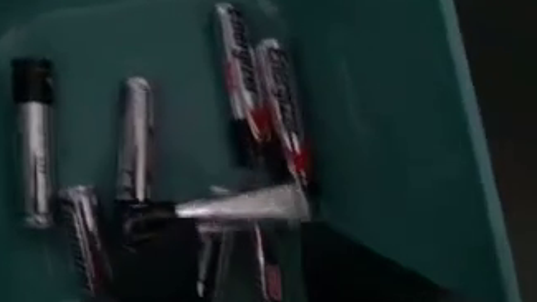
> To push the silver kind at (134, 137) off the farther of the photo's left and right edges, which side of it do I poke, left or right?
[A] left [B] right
A
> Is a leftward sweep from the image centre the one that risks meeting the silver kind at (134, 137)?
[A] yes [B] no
A
